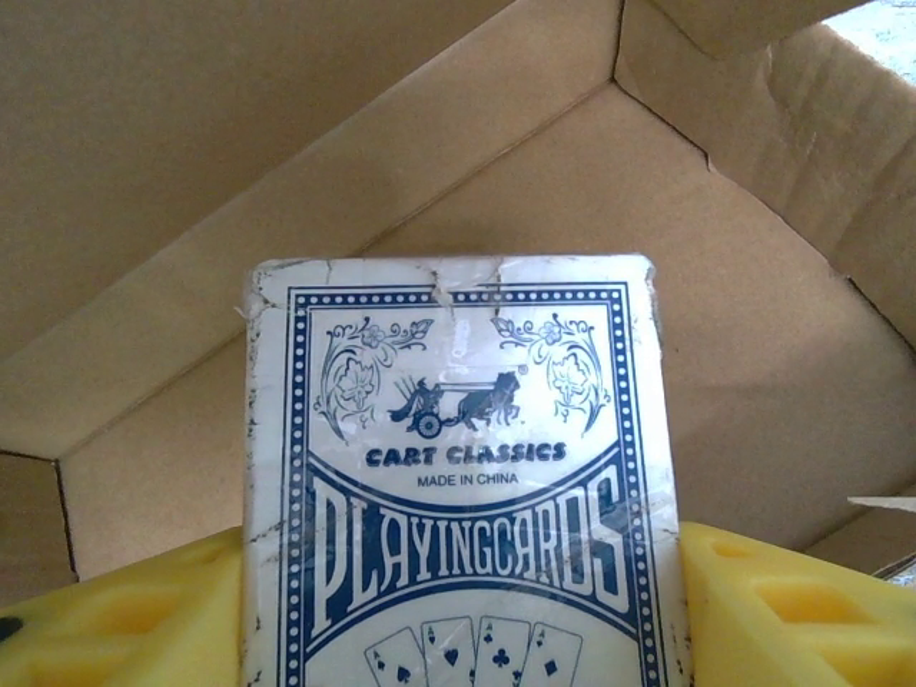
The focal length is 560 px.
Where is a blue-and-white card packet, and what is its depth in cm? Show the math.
Pixel: (458, 487)
Edge pixels: (249, 470), (671, 470)
Span in pixels = 671 - 249 = 422 px
True span ~ 6.0 cm
Depth = focal length * true span / span in pixels = 560 * 6.0 / 422 = 8.0 cm
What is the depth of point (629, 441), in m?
0.081
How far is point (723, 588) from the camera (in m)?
0.071
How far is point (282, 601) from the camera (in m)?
0.074
